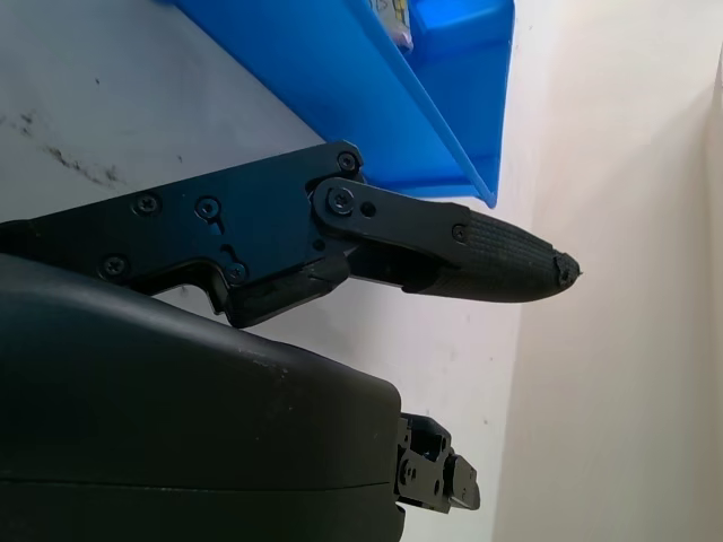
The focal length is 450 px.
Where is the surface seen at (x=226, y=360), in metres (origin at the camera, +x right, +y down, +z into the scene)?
(-0.020, 0.013, 0.063)

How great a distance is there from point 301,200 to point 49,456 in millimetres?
53

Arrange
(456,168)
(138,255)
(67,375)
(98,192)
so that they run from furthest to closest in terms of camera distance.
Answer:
1. (456,168)
2. (98,192)
3. (138,255)
4. (67,375)

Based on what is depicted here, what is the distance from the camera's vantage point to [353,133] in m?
0.220

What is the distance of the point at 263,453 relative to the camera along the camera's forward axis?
65 millimetres

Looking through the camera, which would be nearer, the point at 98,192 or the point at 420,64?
the point at 98,192

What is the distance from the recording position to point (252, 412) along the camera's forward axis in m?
0.064

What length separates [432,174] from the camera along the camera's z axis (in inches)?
9.40

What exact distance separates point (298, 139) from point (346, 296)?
0.088 metres

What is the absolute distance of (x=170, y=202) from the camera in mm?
73

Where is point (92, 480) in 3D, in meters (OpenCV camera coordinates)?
(-0.032, 0.024, 0.051)

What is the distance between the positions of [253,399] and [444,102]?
0.862 ft

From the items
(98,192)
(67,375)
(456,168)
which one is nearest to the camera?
(67,375)

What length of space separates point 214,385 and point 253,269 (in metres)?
0.023

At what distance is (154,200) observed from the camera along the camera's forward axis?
2.85 inches

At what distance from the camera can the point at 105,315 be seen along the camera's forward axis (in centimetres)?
5.4

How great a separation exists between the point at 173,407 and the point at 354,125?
17.9 centimetres

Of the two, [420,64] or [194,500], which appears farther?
[420,64]

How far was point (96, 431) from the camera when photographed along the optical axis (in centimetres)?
5.2

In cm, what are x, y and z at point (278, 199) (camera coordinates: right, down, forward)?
(-1.7, -1.3, 8.1)

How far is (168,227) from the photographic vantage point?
7.3cm

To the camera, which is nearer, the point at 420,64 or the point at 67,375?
the point at 67,375

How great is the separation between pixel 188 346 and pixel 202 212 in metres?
0.026
